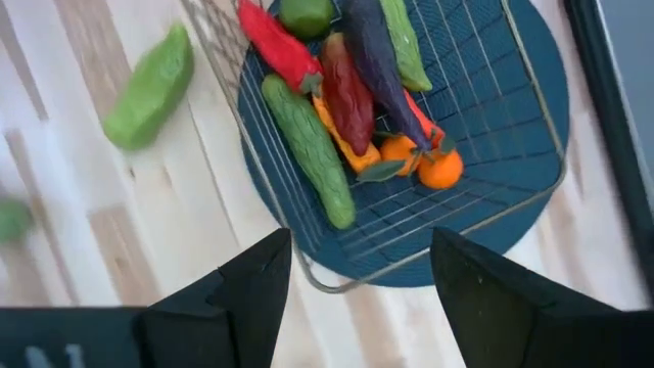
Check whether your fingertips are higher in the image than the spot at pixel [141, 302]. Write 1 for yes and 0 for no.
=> 1
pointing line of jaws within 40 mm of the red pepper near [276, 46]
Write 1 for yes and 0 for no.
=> 0
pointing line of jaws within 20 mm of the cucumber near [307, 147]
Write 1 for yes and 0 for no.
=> 0
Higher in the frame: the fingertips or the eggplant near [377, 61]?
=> the eggplant near [377, 61]
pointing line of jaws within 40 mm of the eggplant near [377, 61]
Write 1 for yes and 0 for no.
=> 0
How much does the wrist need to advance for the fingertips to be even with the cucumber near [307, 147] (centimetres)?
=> 21.8
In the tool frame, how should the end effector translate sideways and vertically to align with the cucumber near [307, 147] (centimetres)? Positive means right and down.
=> -3.6, 2.1
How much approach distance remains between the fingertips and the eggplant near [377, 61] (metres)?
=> 0.220
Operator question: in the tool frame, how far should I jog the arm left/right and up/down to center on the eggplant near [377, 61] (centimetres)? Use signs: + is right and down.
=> 2.9, -5.7
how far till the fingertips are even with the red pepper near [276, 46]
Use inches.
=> 9.4
